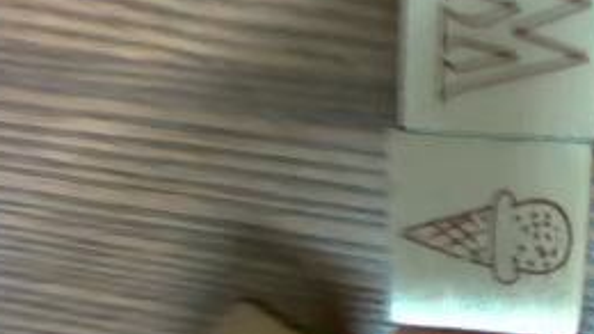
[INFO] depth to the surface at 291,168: 147 mm.
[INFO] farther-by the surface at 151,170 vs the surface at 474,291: 48 mm.
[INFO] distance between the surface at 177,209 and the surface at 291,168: 26 mm.
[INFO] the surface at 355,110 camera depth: 140 mm.
